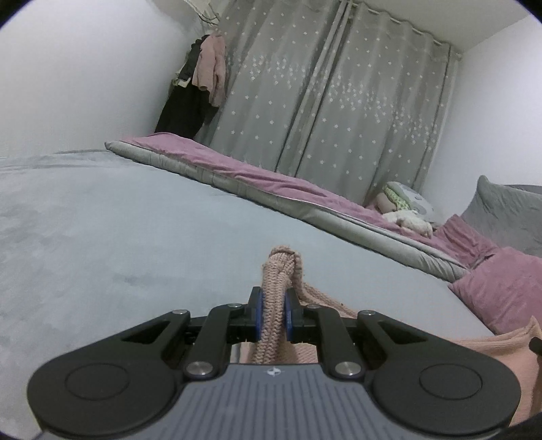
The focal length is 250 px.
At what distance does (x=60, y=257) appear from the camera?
10.72 inches

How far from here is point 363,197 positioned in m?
2.27

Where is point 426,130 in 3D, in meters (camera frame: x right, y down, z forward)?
(1.566, -1.054, 2.085)

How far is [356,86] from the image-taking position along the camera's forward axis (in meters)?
2.02

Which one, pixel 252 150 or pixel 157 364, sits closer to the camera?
pixel 157 364

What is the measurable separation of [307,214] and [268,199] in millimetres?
157

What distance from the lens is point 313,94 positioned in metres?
2.08

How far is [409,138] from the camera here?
7.062ft

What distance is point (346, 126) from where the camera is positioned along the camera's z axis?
6.966ft

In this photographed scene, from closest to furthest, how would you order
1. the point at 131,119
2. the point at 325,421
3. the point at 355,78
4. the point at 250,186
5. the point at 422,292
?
1. the point at 325,421
2. the point at 422,292
3. the point at 250,186
4. the point at 131,119
5. the point at 355,78

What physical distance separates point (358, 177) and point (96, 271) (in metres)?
2.27

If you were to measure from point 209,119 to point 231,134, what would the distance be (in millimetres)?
309

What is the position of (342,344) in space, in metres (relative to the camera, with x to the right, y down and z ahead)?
(0.022, 0.036, 0.073)

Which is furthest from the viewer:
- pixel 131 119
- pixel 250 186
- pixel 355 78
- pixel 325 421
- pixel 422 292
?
pixel 355 78

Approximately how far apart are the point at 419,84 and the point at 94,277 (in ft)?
9.47

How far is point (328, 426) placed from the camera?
0.132ft

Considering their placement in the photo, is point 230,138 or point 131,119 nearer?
point 131,119

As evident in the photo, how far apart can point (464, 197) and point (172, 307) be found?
2079mm

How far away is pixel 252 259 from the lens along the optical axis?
510mm

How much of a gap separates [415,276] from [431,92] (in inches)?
89.95

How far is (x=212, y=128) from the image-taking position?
7.551 feet

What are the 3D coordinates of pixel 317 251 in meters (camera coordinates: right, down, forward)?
(0.123, 0.052, 0.699)
